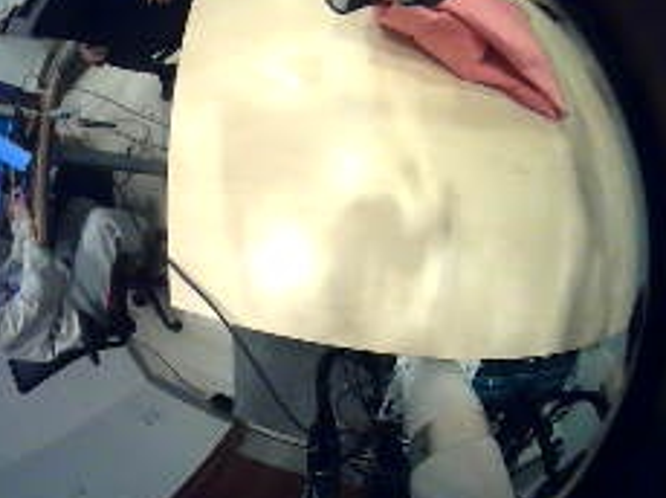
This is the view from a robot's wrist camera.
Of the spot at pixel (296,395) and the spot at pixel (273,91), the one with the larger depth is the spot at pixel (296,395).
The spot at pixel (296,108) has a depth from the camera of 239 mm.
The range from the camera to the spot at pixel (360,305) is 260 mm.
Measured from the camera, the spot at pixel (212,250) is 273 mm away.
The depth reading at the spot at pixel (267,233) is 261 mm.
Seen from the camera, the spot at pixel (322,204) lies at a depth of 251 mm.
